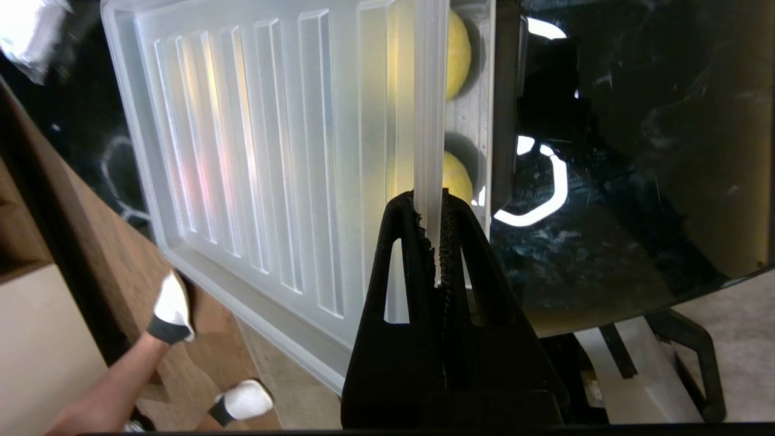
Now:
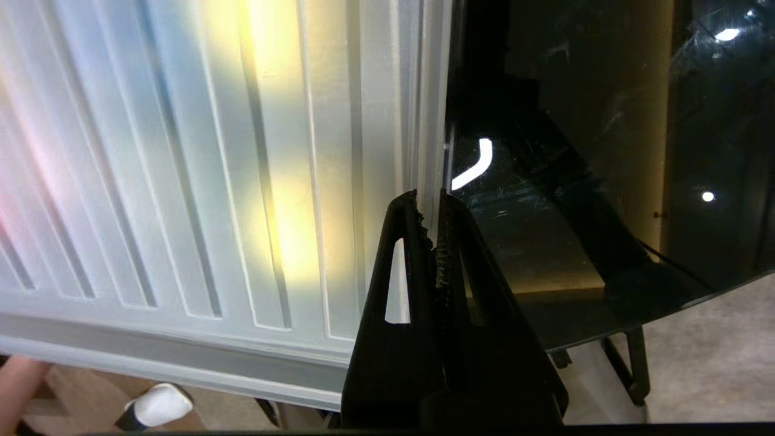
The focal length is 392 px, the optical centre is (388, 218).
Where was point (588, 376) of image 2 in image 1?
[655, 390]
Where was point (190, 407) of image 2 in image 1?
[270, 405]
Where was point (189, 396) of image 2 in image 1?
[270, 394]
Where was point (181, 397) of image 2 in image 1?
[264, 394]
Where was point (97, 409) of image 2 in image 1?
[192, 399]
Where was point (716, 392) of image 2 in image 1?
out of view
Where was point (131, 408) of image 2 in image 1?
[221, 400]
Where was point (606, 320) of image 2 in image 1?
[651, 296]
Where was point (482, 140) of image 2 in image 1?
[545, 145]
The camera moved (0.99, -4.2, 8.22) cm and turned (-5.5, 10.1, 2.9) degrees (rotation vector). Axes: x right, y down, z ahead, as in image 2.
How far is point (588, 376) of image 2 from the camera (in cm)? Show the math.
Match in image 1: (655, 390)
Lens distortion: small
Without the rotation = (655, 390) rotated by (5.5, -10.1, -2.9) degrees = (563, 323)
Shift in y = 323 - 376 = -53 px
Pixels from centre = 323 - 218 = 105 px
Depth = (focal length * move down - pixels from centre * move ahead) / shift = (392 * (-4.2) - 105 * 8.22) / (-53) = (-1646.4 - 863.1) / (-53) = -2509.5 / (-53) = 47.3 cm
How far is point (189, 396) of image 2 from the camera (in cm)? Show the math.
Match in image 1: (270, 394)
Lens distortion: small
Without the rotation = (270, 394) rotated by (5.5, -10.1, -2.9) degrees = (205, 368)
Shift in y = 368 - 396 = -28 px
Pixels from centre = 368 - 218 = 150 px
Depth = (focal length * move down - pixels from centre * move ahead) / shift = (392 * (-4.2) - 150 * 8.22) / (-28) = (-1646.4 - 1233) / (-28) = -2879.4 / (-28) = 102.8 cm
